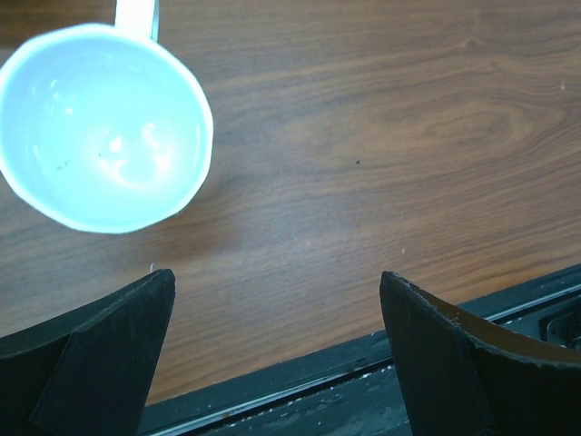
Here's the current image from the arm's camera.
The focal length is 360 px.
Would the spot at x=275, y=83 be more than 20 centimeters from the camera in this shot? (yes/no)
yes
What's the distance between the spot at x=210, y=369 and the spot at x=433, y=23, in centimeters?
35.7
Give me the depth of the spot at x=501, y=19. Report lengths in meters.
0.343
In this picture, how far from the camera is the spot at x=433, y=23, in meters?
0.318
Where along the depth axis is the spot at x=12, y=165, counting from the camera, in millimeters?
130
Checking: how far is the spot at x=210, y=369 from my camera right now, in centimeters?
28.2
